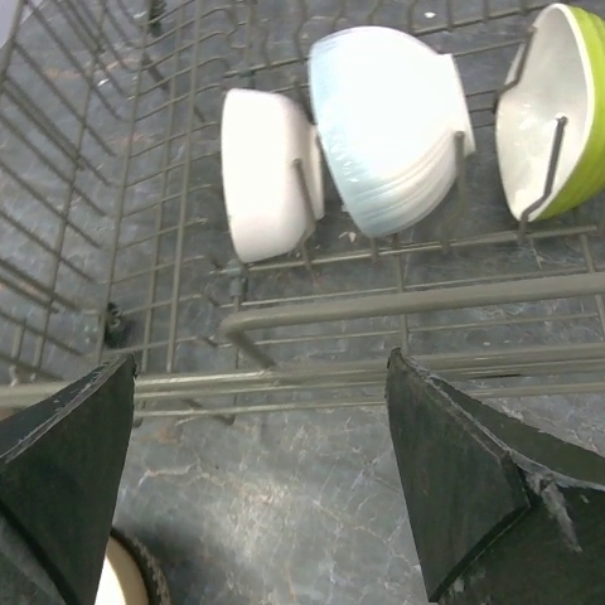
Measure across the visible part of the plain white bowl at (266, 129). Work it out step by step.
True size ≈ 9.5 cm
Edge pixels: (263, 92), (280, 254)
Size in the image = sqrt((280 - 263)^2 + (254 - 92)^2) = 163 px
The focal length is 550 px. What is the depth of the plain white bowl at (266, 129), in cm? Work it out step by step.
Distance from the camera = focal length * true size / size in the image = 550 * 9.5 / 163 = 32.1 cm
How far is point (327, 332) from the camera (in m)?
0.380
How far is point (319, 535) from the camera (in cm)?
32.9
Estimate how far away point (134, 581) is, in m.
0.284
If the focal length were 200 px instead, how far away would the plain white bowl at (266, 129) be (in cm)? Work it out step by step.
Distance from the camera = focal length * true size / size in the image = 200 * 9.5 / 163 = 11.7 cm
